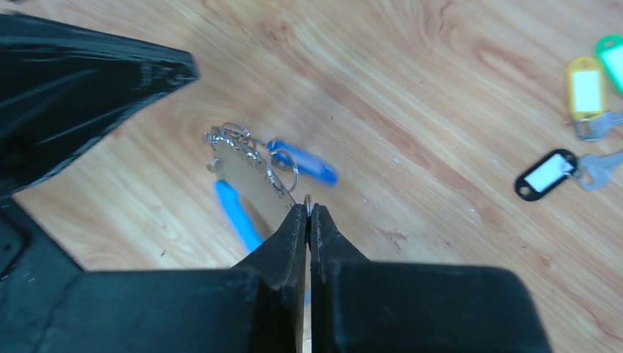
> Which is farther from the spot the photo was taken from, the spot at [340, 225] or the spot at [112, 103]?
The spot at [340, 225] is farther.
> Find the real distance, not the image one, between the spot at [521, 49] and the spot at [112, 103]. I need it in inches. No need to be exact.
Roughly 11 in in a straight line.
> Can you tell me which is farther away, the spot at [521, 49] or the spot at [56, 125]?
The more distant is the spot at [521, 49].
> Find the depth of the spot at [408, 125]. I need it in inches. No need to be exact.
10 in or so.
